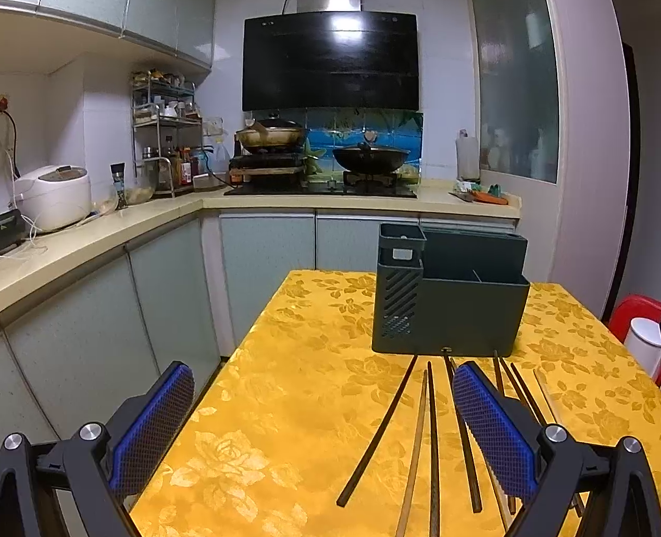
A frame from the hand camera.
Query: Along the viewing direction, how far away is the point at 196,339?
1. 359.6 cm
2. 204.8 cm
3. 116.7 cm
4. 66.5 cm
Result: 3
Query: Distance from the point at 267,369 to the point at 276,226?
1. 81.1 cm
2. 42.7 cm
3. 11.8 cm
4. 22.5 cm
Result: 1
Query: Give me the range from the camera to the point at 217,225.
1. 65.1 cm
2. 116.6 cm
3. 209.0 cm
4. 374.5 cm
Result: 2
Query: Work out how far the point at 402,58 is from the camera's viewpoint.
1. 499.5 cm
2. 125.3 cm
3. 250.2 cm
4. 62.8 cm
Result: 2
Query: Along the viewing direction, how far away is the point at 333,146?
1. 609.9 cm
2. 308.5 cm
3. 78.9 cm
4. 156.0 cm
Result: 4
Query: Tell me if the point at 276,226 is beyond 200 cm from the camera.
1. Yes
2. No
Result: 2
